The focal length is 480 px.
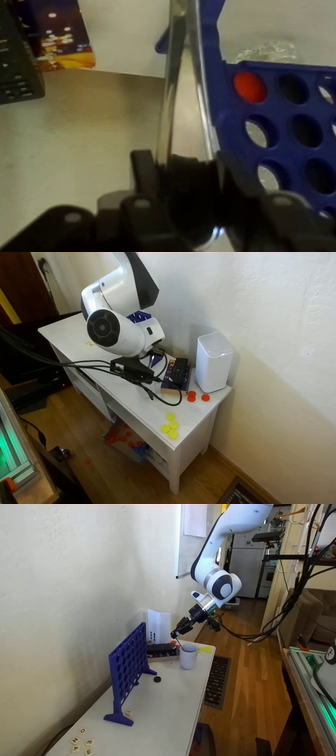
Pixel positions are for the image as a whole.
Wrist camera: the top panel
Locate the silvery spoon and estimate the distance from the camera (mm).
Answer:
(181, 13), 155 mm

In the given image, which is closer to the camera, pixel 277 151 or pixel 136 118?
pixel 277 151

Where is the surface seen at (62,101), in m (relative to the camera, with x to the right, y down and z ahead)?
(-0.095, -0.022, 0.421)

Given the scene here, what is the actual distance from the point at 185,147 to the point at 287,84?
203 mm

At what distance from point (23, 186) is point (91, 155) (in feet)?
0.23

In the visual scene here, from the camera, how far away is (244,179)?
146mm

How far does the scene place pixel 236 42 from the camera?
1.308ft

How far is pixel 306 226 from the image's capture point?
117 millimetres

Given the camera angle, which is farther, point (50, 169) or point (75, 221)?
point (50, 169)

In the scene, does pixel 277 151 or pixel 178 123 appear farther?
pixel 277 151

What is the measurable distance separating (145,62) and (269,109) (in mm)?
118

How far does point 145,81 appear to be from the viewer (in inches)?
18.81

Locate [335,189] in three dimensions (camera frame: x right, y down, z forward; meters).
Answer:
(0.103, 0.040, 0.320)

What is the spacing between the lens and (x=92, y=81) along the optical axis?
446 millimetres

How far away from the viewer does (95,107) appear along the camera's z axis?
43.9 cm

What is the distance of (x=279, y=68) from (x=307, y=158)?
0.214 ft

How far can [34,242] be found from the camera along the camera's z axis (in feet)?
0.34

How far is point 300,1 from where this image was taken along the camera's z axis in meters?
0.36
